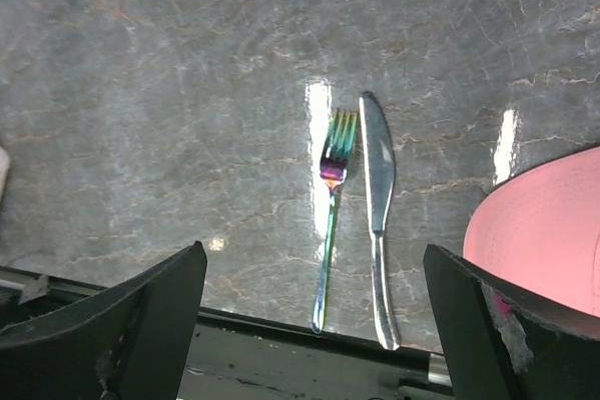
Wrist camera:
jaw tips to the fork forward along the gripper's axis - 6.1 inches
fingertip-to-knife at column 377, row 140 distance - 6.9 inches
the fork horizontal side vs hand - right
